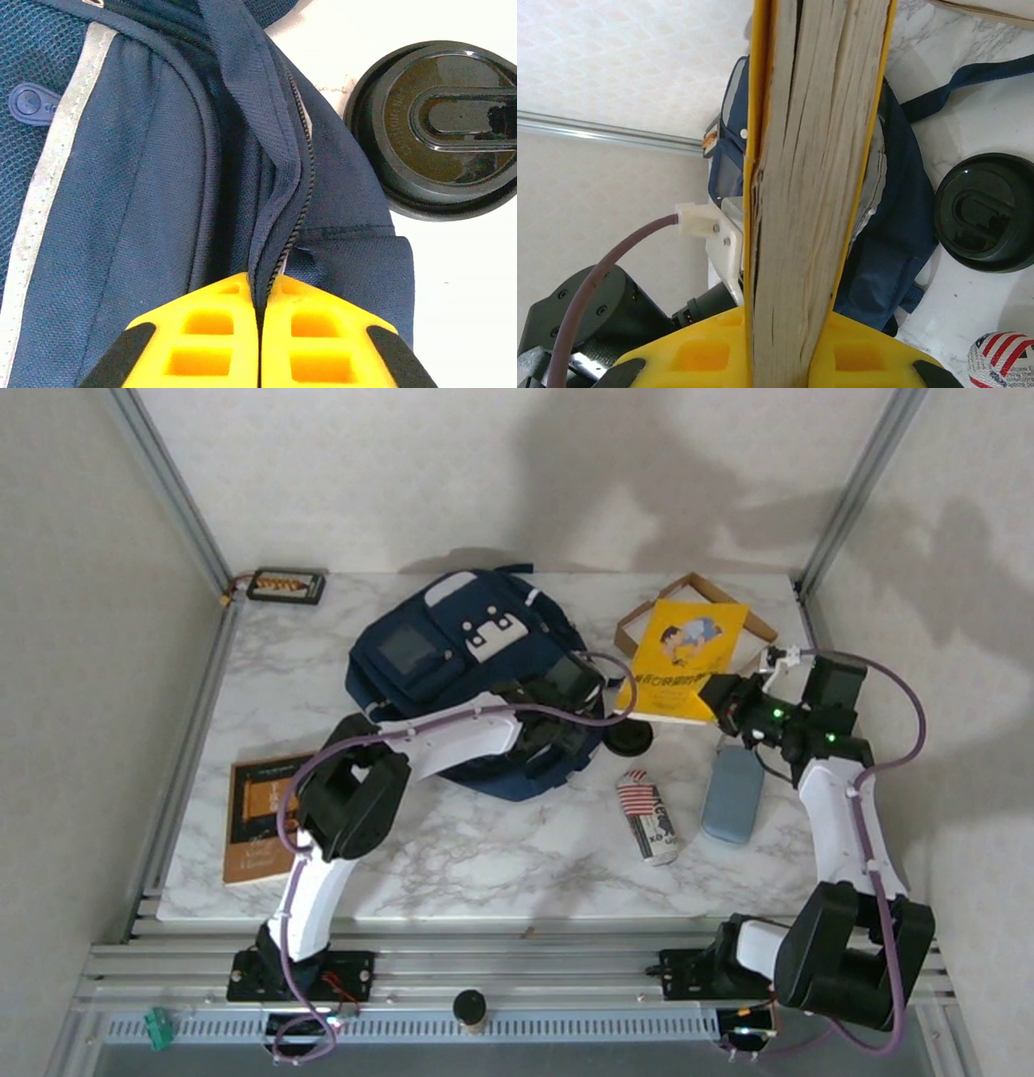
<question>What's the z-distance of the surface at (x=567, y=235) from the camera?
A) 38.0 cm
B) 81.2 cm</question>
<answer>B) 81.2 cm</answer>
<question>Please tell me the depth of the yellow book @ (x=812, y=182) as seen from the camera.
A) 5.2 cm
B) 3.1 cm</question>
<answer>A) 5.2 cm</answer>
<question>So how far away from us is the backpack @ (x=895, y=242) in this picture?
A) 29.0 cm
B) 7.6 cm
C) 14.8 cm</question>
<answer>A) 29.0 cm</answer>
